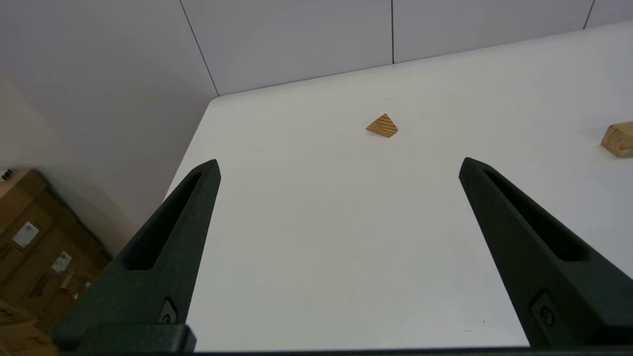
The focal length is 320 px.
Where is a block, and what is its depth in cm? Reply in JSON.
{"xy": [618, 136], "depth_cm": 37.5}
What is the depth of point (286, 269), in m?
0.343
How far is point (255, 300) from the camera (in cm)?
32.0
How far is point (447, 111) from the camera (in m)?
0.525
